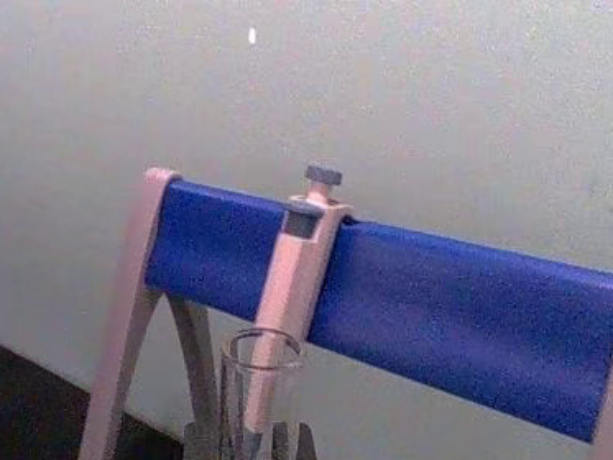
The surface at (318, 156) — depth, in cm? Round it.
I'd say 47 centimeters.
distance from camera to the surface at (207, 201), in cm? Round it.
39 centimeters from the camera.
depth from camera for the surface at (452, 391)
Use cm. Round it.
31 centimeters, roughly.
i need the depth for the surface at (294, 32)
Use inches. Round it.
Somewhere near 18 inches.
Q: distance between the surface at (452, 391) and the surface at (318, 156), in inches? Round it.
roughly 8 inches
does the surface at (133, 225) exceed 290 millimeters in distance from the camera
yes
